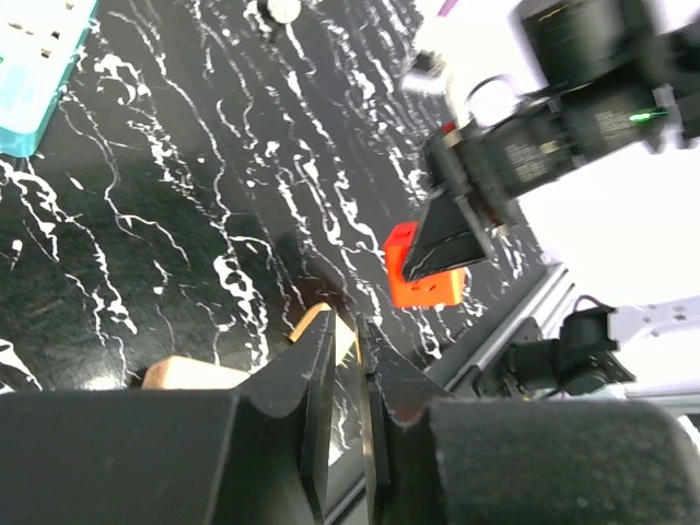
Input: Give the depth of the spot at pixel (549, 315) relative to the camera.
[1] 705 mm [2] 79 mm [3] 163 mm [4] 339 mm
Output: 1
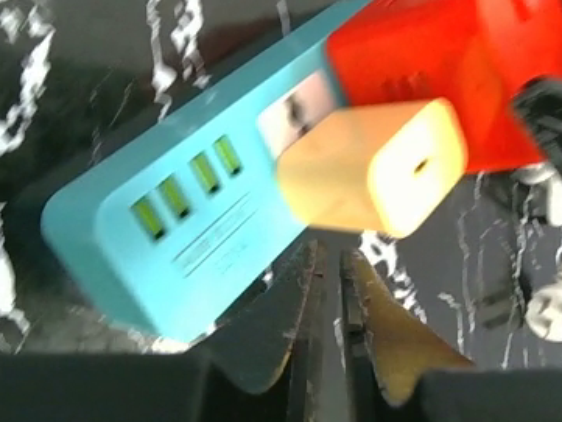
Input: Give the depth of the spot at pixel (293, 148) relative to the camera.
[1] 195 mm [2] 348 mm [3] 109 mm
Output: 1
